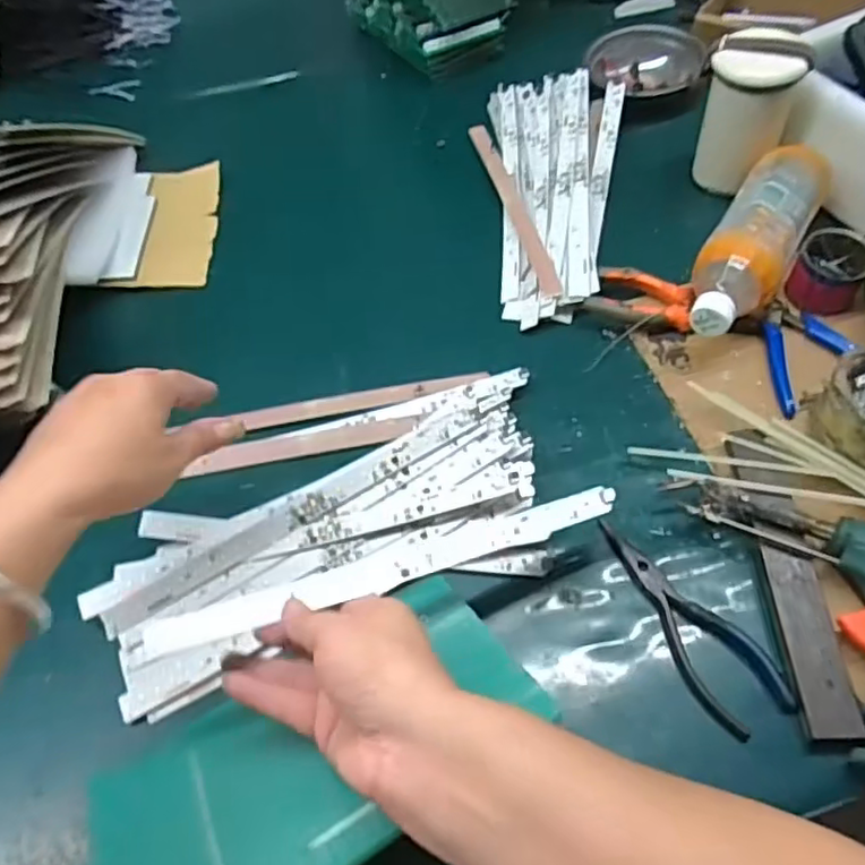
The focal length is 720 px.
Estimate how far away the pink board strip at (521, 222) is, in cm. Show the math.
Opposite edges: (477, 125), (556, 298)
True size across the line of sight: about 18.5 cm
Size in the image = sqrt((556 - 477)^2 + (298 - 125)^2) = 190 px
Depth = focal length * true size / size in the image = 720 * 18.5 / 190 = 70.1 cm
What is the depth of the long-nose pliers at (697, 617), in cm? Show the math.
Opposite edges: (599, 521), (796, 711)
True size across the line of sight: about 17.5 cm
Size in the image = sqrt((796 - 599)^2 + (711 - 521)^2) = 274 px
Depth = focal length * true size / size in the image = 720 * 17.5 / 274 = 46.0 cm
